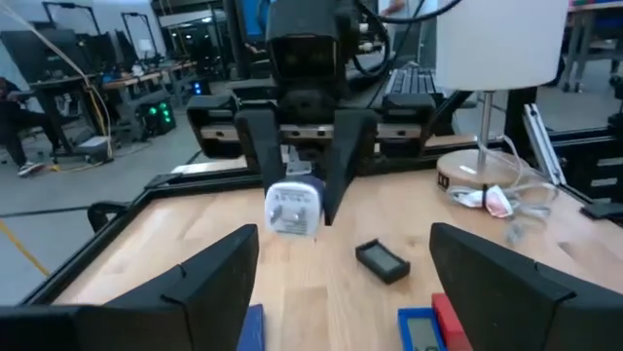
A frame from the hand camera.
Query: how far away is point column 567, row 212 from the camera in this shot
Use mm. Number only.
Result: 431
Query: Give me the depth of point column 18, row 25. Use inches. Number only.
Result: 136.2
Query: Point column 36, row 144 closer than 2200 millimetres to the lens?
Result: No.
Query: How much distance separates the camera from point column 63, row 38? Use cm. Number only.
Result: 359.0
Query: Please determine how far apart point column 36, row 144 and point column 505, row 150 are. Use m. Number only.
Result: 5.248
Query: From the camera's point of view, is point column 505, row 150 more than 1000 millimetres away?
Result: No.
